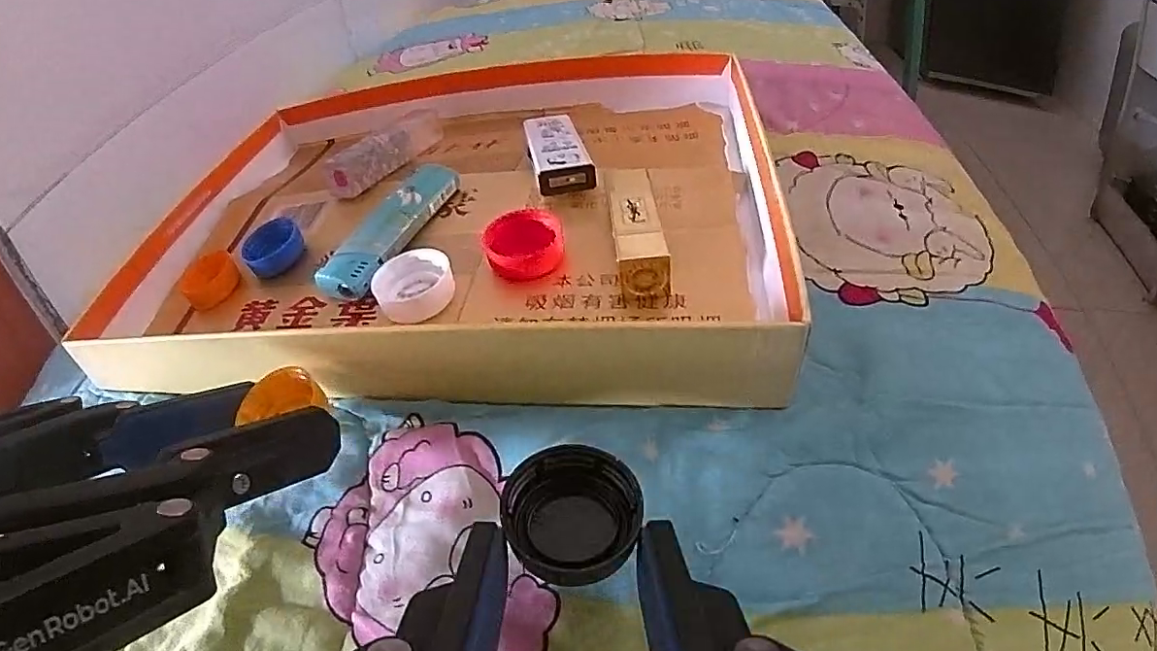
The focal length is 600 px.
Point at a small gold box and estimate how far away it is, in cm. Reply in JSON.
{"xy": [632, 207], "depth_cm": 21.3}
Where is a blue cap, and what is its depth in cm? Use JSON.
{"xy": [277, 242], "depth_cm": 25.4}
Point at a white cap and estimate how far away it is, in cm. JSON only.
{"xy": [412, 287], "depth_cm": 21.4}
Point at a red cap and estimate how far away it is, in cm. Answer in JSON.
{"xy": [524, 242], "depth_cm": 22.9}
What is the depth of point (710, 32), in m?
0.432
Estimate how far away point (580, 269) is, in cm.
22.0
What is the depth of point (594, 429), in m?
0.170
